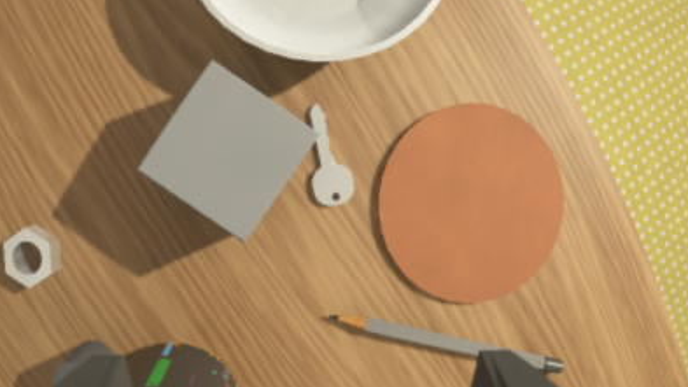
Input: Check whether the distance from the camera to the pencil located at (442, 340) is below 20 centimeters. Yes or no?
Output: No.
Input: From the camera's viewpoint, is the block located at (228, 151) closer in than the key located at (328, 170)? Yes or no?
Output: Yes.
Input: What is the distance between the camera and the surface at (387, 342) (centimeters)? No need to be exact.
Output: 27 centimeters.
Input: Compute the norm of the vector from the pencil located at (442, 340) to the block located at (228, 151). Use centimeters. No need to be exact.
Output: Somewhere around 14 centimeters.
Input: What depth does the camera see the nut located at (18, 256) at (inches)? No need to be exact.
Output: Somewhere near 9 inches.
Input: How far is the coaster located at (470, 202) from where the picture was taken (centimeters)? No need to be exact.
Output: It's roughly 27 centimeters from the lens.
